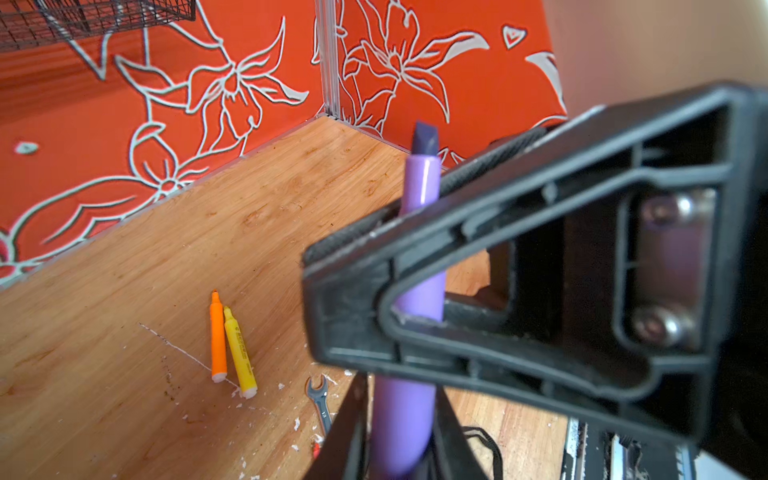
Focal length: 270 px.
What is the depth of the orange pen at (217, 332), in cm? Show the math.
True size ≈ 11.6 cm
Edge pixels: (217, 291), (219, 381)
Size in the image = √((219 - 217)² + (381 - 291)²) = 90 px
Depth = focal length × true size / size in the image = 270 × 11.6 / 90 = 34.8 cm
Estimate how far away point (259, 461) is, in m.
0.28
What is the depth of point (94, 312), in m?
0.36
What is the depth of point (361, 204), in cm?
53.9
